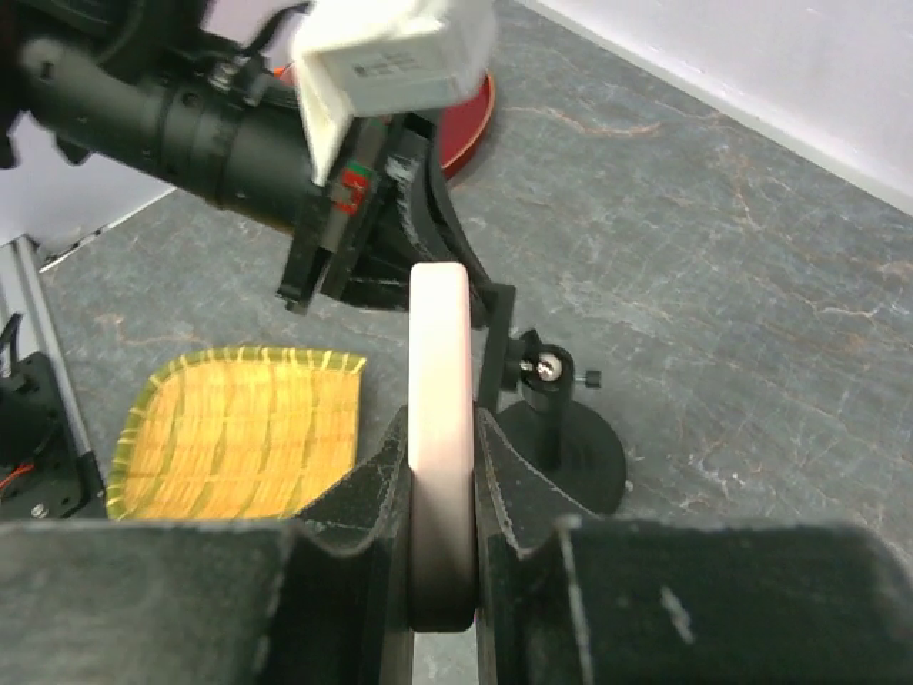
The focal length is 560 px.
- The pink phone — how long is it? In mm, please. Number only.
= 72
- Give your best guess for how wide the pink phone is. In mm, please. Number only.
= 13
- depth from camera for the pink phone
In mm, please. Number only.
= 111
